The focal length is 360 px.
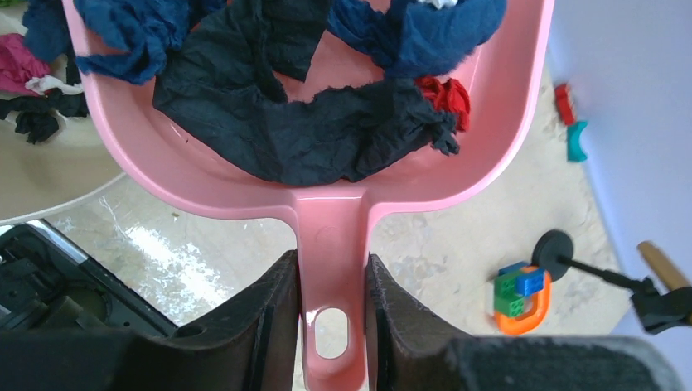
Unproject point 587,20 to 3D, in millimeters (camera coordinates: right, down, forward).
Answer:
(376, -274, 546)

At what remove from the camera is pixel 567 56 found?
607mm

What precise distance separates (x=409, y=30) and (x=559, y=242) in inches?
28.43

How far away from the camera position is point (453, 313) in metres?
0.63

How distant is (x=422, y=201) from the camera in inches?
4.87

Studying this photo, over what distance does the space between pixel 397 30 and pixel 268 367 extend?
0.350 feet

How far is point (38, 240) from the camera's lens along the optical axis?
36.6 cm

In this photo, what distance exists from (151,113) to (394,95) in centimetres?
8.4

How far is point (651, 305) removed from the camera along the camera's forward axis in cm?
52.6

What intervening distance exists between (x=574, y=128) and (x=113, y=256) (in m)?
0.76

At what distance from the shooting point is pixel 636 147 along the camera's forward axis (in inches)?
24.44

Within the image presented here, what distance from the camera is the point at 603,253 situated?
2.598 ft

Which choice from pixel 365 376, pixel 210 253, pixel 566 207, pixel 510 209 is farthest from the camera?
pixel 566 207

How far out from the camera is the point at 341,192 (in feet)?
0.42

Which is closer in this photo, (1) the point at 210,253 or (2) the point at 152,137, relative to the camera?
(2) the point at 152,137

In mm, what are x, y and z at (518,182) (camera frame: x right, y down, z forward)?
(313, -23, 640)

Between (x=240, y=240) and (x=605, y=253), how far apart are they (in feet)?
2.64

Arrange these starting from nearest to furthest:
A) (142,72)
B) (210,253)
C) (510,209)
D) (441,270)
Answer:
1. (142,72)
2. (210,253)
3. (441,270)
4. (510,209)

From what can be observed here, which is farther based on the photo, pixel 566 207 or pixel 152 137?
pixel 566 207

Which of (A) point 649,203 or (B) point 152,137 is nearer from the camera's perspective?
(B) point 152,137

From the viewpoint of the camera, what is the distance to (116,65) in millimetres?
104

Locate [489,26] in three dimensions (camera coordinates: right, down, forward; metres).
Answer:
(0.045, -0.053, 0.111)

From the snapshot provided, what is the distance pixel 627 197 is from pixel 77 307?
2.958 ft
